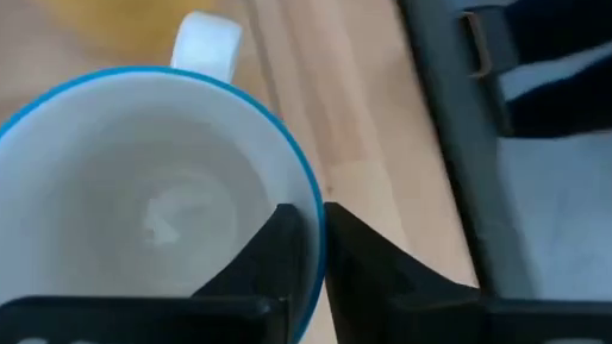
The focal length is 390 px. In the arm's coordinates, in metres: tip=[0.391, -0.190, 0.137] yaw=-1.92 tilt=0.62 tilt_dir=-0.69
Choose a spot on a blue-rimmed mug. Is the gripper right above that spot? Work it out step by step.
Blue-rimmed mug: at (131, 212)
Spot straight below the gripper: (250, 228)
Offset right in the image ≈ -0.052 m
Offset up in the image ≈ 0.002 m
Image right, in the arm's axes = (cos(yaw), sin(yaw)) = (cos(-1.92), sin(-1.92)) = (-0.342, -0.940)
Image up, in the arm's axes = (-sin(yaw), cos(yaw)) = (0.940, -0.342)
Move = offset right × image right + offset up × image up = -0.052 × (-0.342, -0.940) + 0.002 × (0.940, -0.342) = (0.020, 0.048) m
Target = tip + move = (0.391, -0.190) + (0.020, 0.048) = (0.411, -0.142) m
Length of the move = √(0.020² + 0.048²) = 0.052 m
Lined up (within 0.02 m)? 0.052 ≥ 0.02, so no
